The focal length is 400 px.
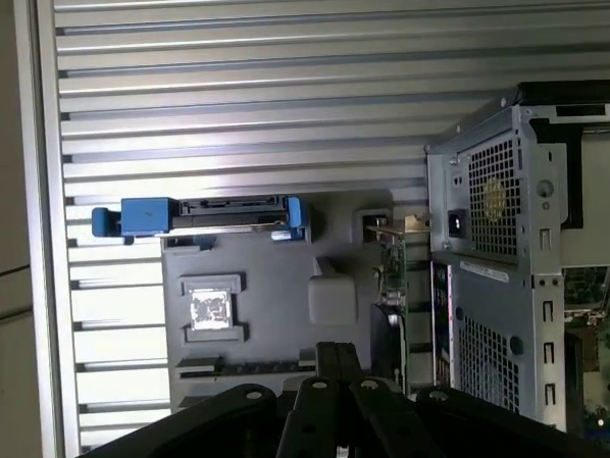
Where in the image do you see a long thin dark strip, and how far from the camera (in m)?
(248,365), 0.371 m

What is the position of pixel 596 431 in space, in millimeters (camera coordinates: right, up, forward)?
(272, -190, 369)

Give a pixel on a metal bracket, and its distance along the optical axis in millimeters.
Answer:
[414, 224], 256 millimeters

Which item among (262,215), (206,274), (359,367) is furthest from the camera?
(206,274)

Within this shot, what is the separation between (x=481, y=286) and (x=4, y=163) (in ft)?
4.490

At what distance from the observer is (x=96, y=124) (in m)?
0.380

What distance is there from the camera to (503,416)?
0.316 feet

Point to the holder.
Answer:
(275,287)

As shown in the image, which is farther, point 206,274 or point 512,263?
point 206,274

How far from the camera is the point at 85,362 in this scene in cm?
38.2

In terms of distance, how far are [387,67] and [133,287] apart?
1.042 feet

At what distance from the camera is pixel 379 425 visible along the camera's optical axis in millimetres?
88

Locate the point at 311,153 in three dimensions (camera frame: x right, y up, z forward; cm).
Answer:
(0.6, 7.1, 38.1)

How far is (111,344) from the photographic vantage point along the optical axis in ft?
1.250

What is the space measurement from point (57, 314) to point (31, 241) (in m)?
0.074

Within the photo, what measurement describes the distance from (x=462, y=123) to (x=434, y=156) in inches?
3.23

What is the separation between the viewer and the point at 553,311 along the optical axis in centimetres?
20.9

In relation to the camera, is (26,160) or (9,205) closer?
(26,160)

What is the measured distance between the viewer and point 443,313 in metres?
0.342

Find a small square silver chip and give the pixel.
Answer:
[210, 308]

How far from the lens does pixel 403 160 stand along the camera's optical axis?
1.248 feet
